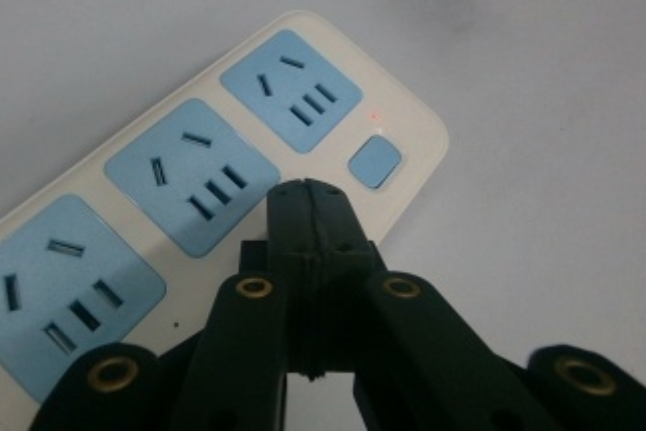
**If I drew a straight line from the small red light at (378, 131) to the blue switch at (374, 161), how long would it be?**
I'd say 1.1 cm.

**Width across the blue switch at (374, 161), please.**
I'd say 1.1 cm.

